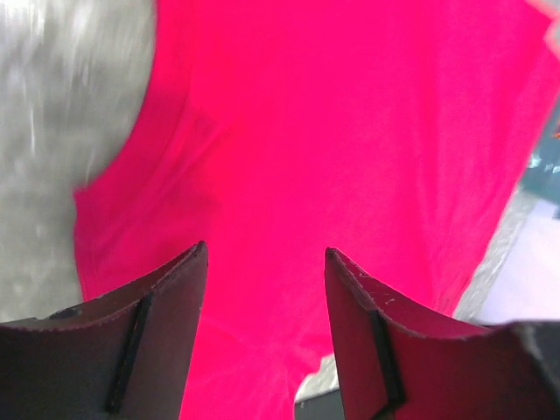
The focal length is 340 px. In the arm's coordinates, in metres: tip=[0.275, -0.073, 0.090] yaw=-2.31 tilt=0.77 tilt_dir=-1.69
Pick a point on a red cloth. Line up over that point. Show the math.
Red cloth: at (350, 131)
Going straight down, the gripper lands at: (187, 193)
Offset right in the image ≈ 0.139 m
Offset up in the image ≈ 0.018 m
Image right, in the arm's axes = (cos(yaw), sin(yaw)) = (cos(-2.31), sin(-2.31)) = (-0.674, -0.739)
Image up, in the arm's axes = (-sin(yaw), cos(yaw)) = (0.739, -0.674)
Move = offset right · image right + offset up · image up = 0.139 · (-0.674, -0.739) + 0.018 · (0.739, -0.674) = (-0.080, -0.115) m
Goal = tip + move = (0.275, -0.073) + (-0.080, -0.115) = (0.195, -0.188) m
Distance to move = √((-0.080)² + (-0.115)²) = 0.140 m
Lined up already (within 0.02 m)? 0.140 ≥ 0.02, so no
